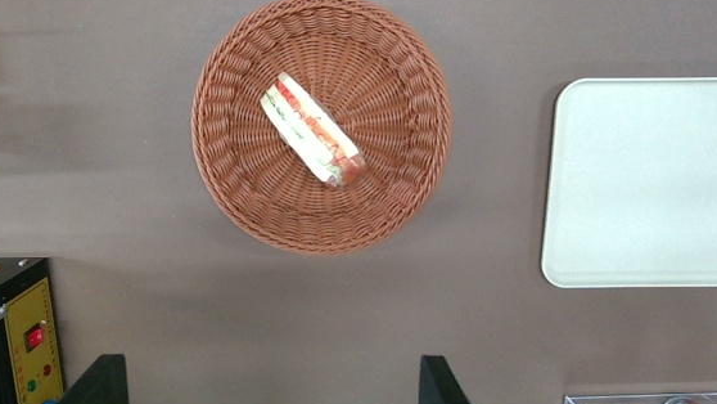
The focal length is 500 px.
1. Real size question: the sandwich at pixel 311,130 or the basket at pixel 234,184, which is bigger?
basket
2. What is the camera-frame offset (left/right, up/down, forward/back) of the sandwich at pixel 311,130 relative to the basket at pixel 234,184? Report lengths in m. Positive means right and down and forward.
[0.093, -0.053, -0.081]
